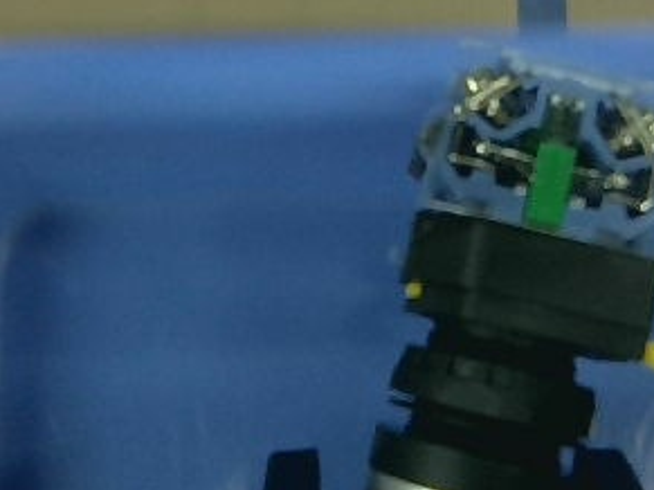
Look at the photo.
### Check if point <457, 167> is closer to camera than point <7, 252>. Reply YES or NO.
YES.

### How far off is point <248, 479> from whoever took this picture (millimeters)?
205

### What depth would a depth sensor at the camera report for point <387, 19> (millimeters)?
214

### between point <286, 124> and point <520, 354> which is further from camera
point <286, 124>

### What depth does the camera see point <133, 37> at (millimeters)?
216

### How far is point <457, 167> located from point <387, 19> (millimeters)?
79

